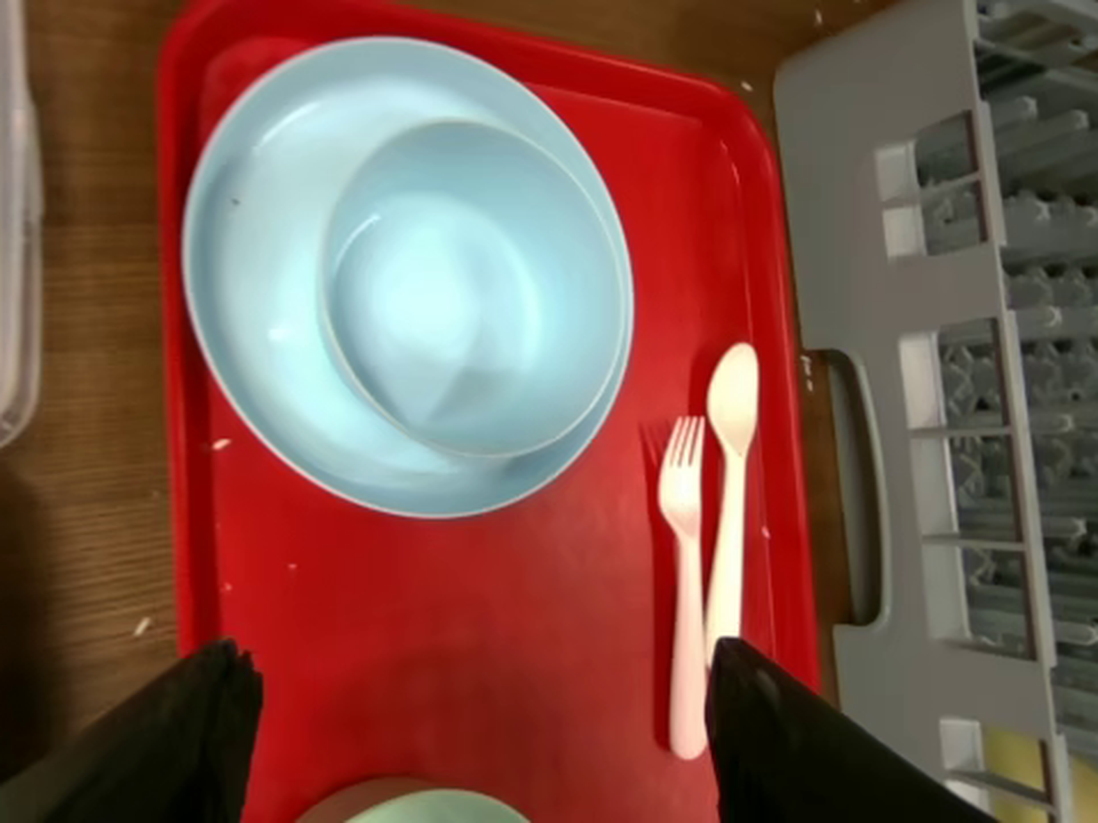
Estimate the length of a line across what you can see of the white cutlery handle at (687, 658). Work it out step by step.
Real size: about 10.0 cm
Endpoints: (687, 540), (687, 757)
Apparent size = 757 - 540 = 217 px
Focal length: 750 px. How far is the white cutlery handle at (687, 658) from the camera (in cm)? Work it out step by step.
Depth = focal length * real size / apparent size = 750 * 10.0 / 217 = 34.6 cm
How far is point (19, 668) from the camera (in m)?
0.23
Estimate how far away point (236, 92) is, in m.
0.27
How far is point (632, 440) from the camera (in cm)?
34.7
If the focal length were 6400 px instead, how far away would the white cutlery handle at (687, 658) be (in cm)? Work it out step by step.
Depth = focal length * real size / apparent size = 6400 * 10.0 / 217 = 294.9 cm
